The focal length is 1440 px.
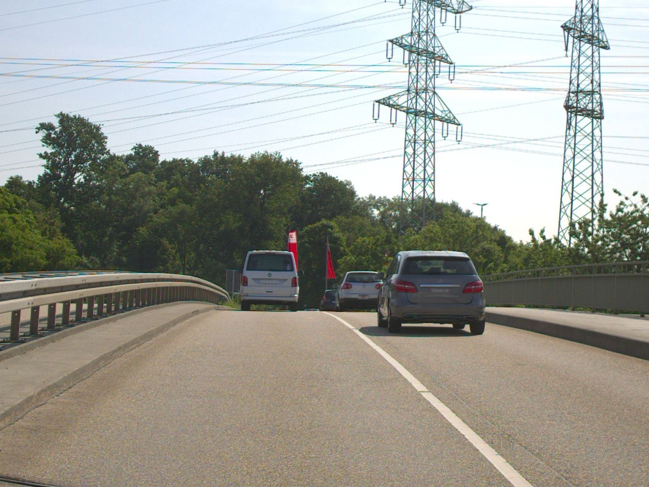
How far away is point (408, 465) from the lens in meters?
9.45

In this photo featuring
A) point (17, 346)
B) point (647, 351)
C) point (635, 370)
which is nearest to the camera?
point (17, 346)

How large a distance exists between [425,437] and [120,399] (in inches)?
127

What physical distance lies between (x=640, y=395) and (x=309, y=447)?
5236 mm

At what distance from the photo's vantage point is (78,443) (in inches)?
391

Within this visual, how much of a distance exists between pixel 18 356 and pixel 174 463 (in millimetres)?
6167

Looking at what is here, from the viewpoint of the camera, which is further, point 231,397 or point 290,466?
point 231,397

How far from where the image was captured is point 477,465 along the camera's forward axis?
9506 mm

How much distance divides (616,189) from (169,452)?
63.5 m

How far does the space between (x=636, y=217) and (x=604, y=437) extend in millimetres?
58855

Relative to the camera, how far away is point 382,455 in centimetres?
983

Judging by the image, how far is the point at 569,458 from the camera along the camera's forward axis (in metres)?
9.98

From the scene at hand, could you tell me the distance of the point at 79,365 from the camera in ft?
48.8

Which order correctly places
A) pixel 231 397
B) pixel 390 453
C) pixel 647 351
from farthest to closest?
pixel 647 351 > pixel 231 397 > pixel 390 453

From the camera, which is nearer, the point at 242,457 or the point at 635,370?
the point at 242,457

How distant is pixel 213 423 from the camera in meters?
11.3

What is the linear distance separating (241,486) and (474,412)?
14.9 feet

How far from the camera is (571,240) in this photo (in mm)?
75234

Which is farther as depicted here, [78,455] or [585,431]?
[585,431]

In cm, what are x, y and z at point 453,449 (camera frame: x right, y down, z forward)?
(91, 145, 1026)

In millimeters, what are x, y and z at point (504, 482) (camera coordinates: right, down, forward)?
(1096, 1449, 8805)

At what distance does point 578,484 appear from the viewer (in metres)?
8.82

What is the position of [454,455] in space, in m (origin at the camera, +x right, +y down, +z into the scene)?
(0.89, 1.44, 9.90)
